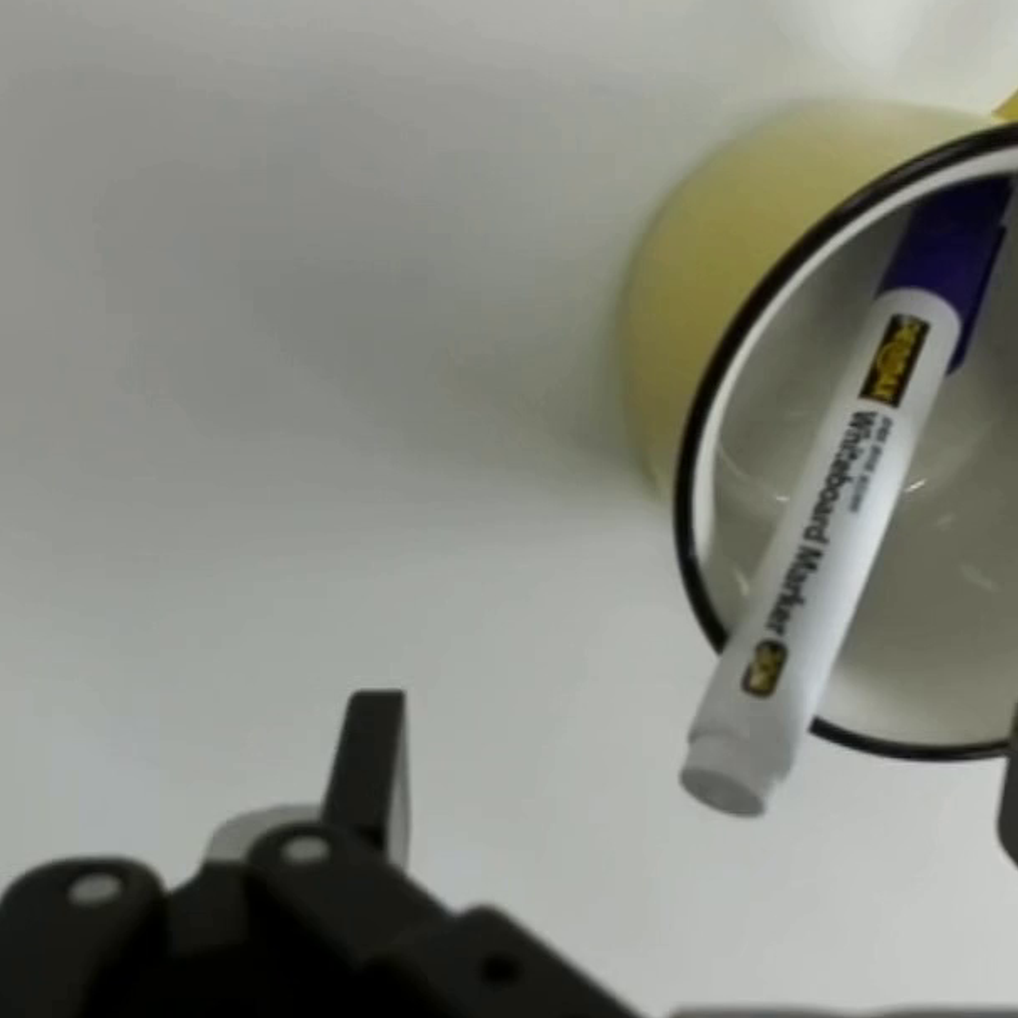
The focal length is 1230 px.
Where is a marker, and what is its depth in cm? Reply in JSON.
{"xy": [760, 693], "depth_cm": 15.9}
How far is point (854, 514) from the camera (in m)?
0.172
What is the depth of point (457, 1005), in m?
0.088
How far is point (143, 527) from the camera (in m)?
0.263
